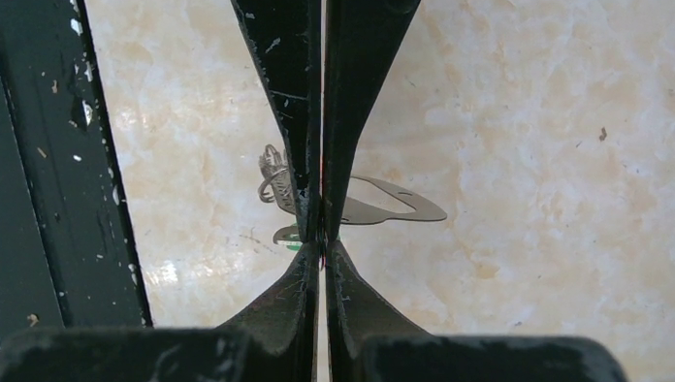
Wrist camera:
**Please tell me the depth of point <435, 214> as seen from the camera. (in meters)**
The image puts point <435, 214> at a depth of 0.338 meters.

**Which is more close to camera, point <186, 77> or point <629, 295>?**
When point <186, 77> and point <629, 295> are compared by distance to the camera, the closer is point <186, 77>.

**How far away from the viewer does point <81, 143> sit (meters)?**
Measured from the camera, point <81, 143> is 0.313 meters away.

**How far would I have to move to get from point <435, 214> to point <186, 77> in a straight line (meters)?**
From point <435, 214> to point <186, 77> it is 0.220 meters.

